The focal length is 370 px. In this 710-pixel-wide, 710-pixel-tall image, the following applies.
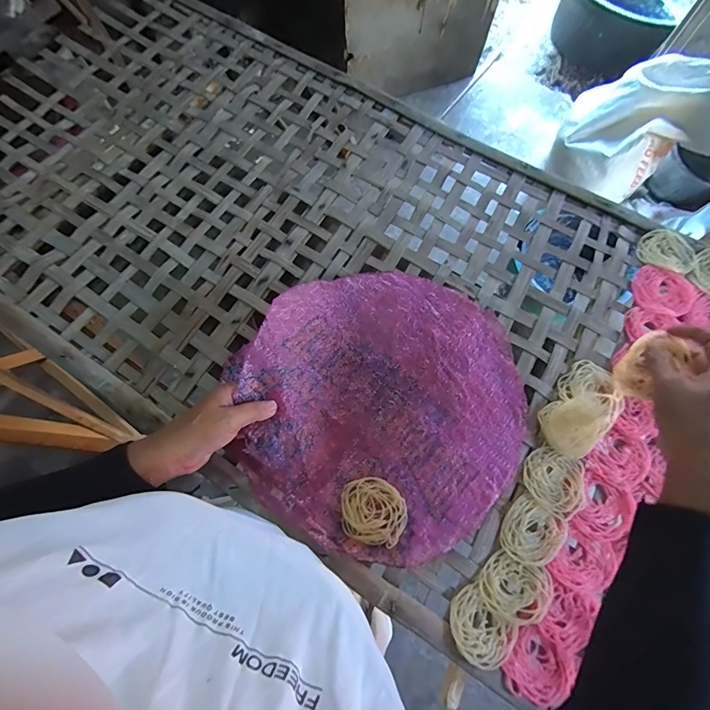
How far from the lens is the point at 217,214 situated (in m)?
0.55

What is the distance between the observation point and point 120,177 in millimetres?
568

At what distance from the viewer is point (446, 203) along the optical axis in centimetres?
56.3

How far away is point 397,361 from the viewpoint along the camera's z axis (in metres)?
0.47

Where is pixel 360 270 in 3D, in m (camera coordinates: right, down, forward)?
(0.008, -0.119, 0.526)

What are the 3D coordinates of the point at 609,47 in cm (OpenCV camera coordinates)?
(121.4, -146.7, 177.6)

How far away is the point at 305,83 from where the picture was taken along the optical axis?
0.64m

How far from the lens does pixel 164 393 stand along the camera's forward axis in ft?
1.49

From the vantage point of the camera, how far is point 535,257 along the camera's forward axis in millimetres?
532

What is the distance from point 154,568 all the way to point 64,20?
91.65 inches

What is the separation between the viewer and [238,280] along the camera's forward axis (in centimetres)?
51.3

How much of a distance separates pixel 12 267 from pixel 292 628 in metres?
0.58

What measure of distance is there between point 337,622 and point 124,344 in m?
0.41

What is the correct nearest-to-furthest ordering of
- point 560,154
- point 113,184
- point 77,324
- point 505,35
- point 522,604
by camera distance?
point 522,604, point 77,324, point 113,184, point 560,154, point 505,35

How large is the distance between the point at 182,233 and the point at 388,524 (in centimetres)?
48.4

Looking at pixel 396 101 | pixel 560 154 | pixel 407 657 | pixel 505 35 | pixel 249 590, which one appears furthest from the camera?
pixel 505 35

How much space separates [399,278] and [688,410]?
13.13 inches

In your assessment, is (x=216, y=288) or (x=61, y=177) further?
(x=61, y=177)

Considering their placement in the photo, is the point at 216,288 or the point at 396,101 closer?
the point at 216,288

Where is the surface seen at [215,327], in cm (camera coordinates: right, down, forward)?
(-18.4, -3.6, 49.1)

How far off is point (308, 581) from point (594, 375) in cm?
41.2

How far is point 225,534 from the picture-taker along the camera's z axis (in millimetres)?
299
